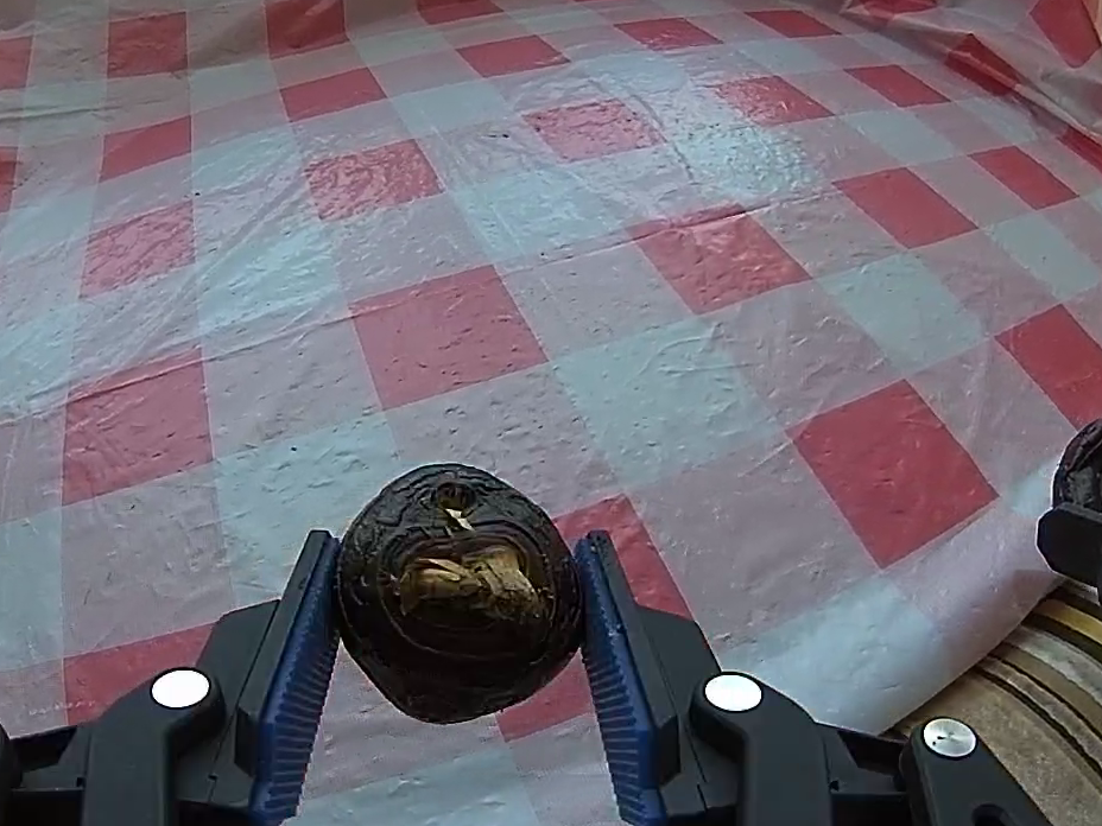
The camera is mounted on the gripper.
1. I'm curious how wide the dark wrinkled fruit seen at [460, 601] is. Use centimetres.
3.8
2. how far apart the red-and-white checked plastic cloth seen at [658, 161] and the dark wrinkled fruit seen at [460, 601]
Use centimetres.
27.1
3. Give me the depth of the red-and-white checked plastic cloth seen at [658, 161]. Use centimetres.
32.1
